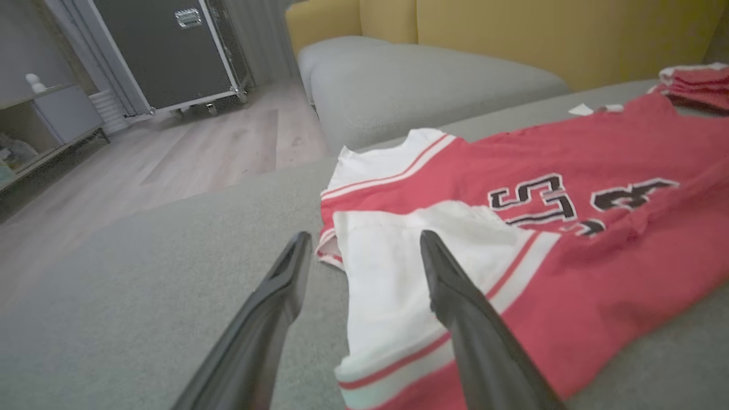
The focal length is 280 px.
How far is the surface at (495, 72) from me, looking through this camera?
About 67.7 centimetres
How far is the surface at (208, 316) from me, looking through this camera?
About 19.3 centimetres
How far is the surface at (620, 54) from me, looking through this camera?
About 57.4 centimetres
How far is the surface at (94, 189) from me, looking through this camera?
About 147.3 centimetres
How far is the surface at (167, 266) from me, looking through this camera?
About 24.9 centimetres
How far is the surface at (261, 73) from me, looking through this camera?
About 312.5 centimetres
